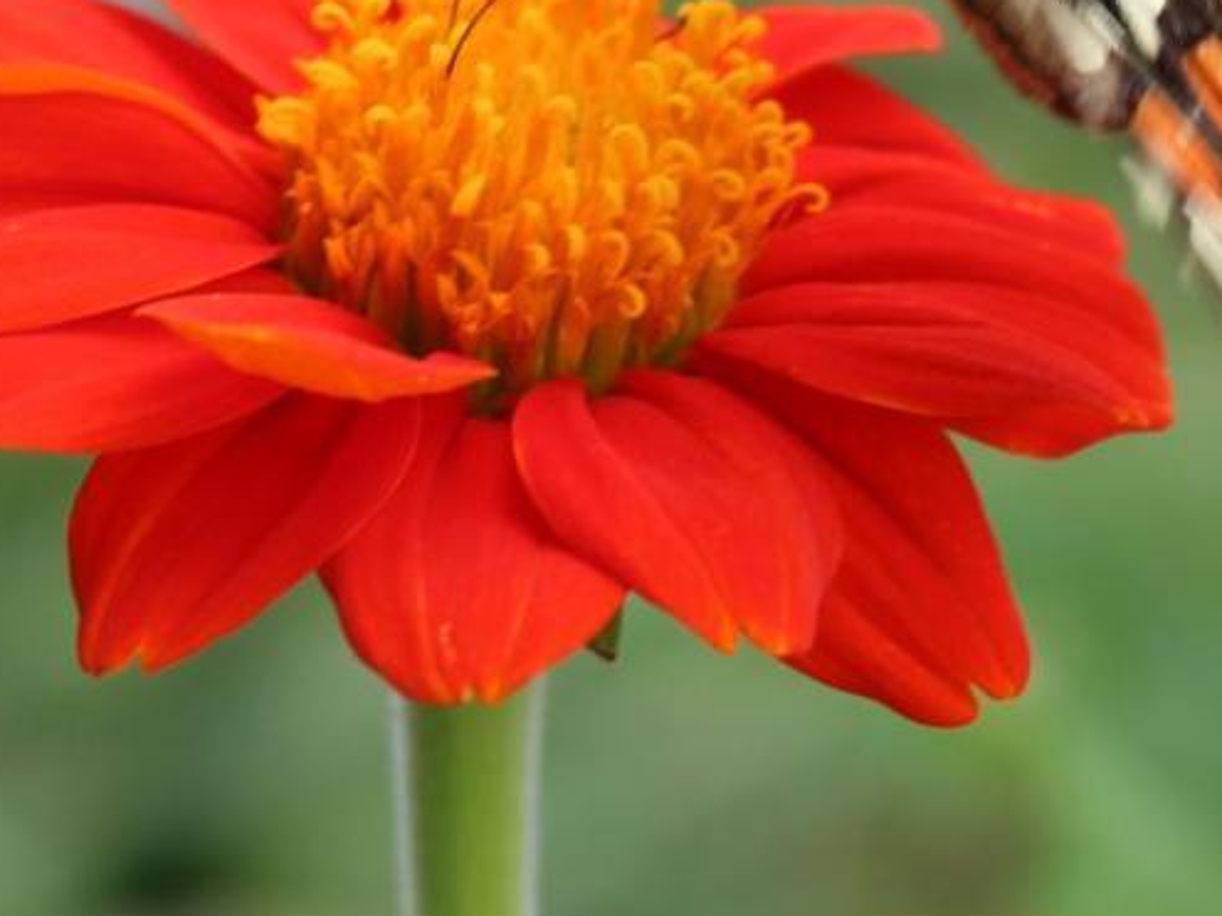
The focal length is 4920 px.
- Distance between the flower petal near 11,260 and the red flower near 465,302 please
Tell me briefly.
- 2.1 cm
- More than 16 cm between the camera and the red flower near 465,302? (yes/no)
- yes
- For this image, determine the depth of the red petal near 43,122. Tell me briefly.
- Somewhere near 21.1 cm.
- What depth does the camera see the flower disc floret at? Tell me briefly.
- I'd say 21.5 cm.
